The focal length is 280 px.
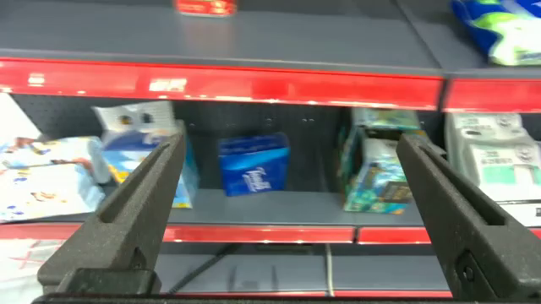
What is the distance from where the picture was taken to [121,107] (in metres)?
0.518

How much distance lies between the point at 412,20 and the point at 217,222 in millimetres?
539

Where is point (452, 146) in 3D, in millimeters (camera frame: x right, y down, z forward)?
(471, -18, 726)

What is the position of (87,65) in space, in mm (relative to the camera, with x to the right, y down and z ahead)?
(-209, -101, 317)

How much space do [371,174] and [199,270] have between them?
696 millimetres

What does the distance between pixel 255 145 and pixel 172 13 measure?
28.9cm

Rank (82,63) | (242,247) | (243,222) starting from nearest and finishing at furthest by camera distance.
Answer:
(82,63)
(243,222)
(242,247)

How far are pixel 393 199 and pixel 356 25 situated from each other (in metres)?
0.392

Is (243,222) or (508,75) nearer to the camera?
(508,75)

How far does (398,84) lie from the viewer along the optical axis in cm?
33.0

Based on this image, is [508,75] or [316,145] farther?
[316,145]

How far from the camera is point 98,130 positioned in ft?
2.665

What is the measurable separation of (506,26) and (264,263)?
89.3 cm

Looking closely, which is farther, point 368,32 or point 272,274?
point 272,274

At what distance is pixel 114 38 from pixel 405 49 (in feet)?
1.220

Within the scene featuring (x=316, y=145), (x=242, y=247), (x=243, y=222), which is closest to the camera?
(x=243, y=222)

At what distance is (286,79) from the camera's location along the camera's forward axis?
328mm

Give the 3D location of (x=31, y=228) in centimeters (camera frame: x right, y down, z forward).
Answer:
(-54.4, 17.0, 63.5)

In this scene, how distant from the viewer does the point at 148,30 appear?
0.367 metres

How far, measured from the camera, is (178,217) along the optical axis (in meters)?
0.646

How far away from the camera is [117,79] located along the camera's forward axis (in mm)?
322

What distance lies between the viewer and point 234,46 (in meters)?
0.347

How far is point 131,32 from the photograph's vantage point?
14.31 inches
